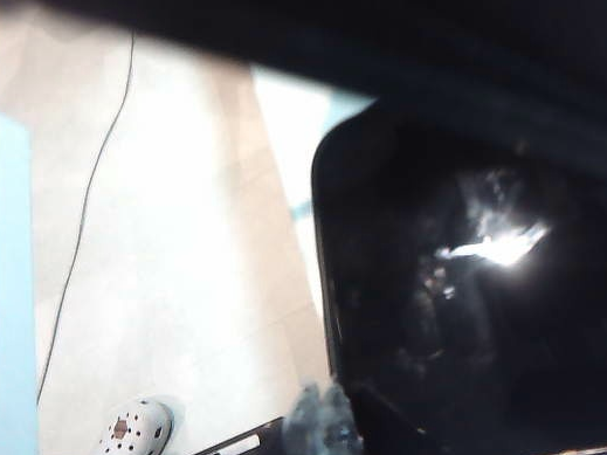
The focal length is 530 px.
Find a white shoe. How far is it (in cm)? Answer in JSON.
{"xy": [132, 431], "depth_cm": 92.4}
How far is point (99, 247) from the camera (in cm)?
120.1
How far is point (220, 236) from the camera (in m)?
1.073
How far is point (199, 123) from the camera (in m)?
1.208
